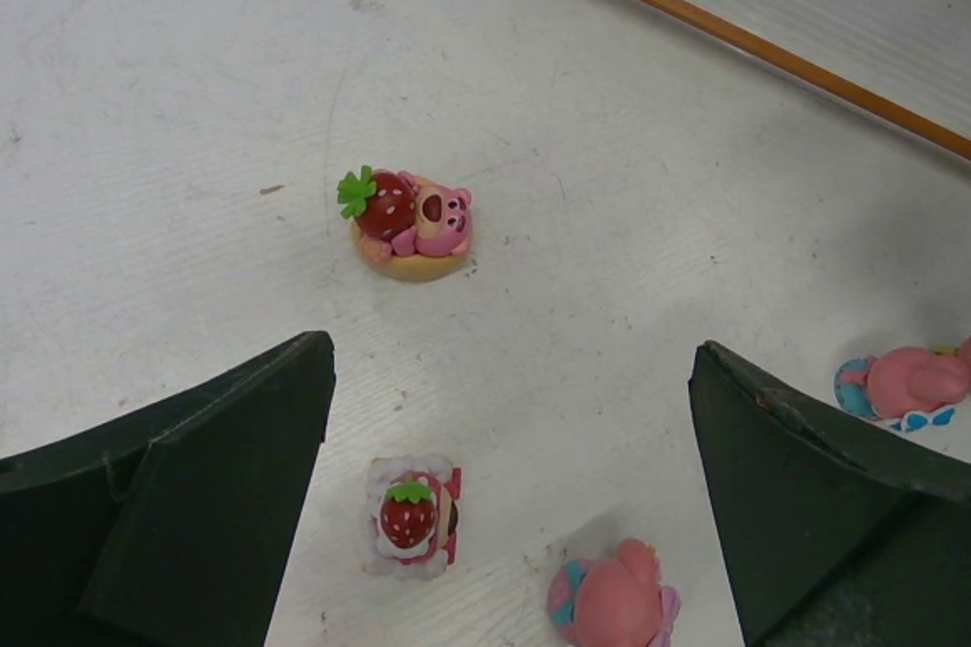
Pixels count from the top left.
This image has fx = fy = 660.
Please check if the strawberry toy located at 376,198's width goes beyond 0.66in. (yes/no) yes
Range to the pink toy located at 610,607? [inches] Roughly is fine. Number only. 11
